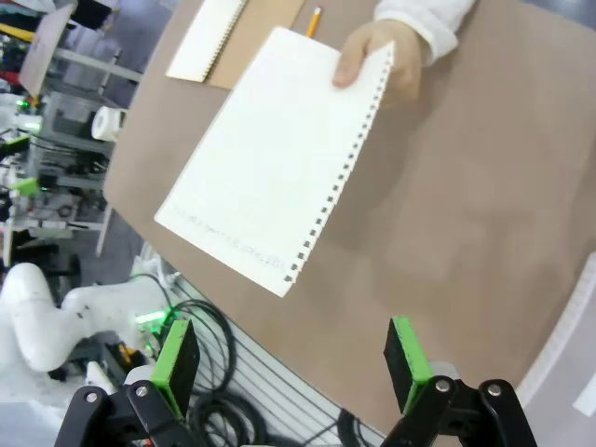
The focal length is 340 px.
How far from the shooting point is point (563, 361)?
273 millimetres

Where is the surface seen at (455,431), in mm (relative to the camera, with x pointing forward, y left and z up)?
(84, -49, -62)

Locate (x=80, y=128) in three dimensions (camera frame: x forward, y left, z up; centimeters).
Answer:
(224.6, 175.5, 82.5)

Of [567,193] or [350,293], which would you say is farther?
[350,293]

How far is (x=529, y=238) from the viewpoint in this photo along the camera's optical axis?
0.308 meters

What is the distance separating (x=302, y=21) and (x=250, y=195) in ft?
1.229

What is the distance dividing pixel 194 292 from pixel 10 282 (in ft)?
1.446

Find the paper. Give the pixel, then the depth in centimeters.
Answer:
(280,158), 25.8 centimeters

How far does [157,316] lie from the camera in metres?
0.765

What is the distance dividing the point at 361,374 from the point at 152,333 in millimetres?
574

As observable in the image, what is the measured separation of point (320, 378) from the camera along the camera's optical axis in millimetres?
427

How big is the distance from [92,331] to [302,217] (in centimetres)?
64.9

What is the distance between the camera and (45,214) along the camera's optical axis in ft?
7.296

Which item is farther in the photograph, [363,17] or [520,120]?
[363,17]

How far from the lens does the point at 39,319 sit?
511 millimetres

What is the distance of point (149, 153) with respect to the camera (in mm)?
645

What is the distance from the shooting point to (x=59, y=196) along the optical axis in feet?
7.802

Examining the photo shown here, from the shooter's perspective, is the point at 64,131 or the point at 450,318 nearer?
the point at 450,318
